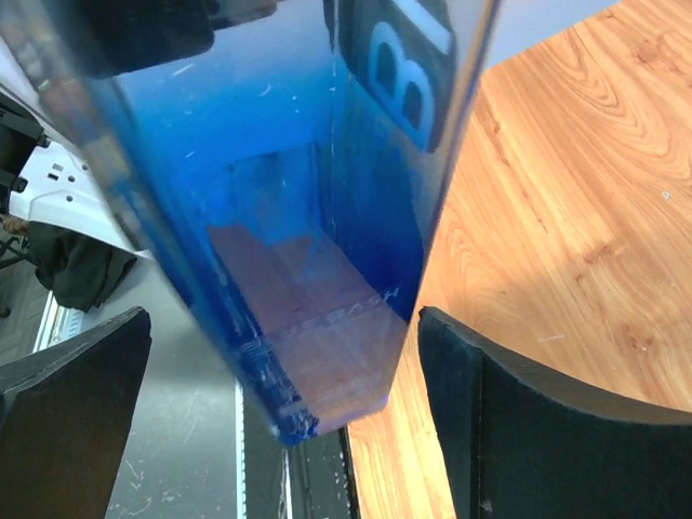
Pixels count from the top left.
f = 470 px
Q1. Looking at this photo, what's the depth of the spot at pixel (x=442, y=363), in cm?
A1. 12.6 centimeters

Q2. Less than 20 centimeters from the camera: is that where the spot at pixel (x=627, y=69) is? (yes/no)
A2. no

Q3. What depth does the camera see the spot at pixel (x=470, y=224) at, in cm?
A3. 54.2 centimeters

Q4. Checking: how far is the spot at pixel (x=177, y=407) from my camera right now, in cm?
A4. 59.0 centimeters

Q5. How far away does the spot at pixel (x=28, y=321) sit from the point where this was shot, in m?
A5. 2.434 meters

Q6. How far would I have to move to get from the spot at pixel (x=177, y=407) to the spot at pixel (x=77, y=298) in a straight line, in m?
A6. 0.343 meters

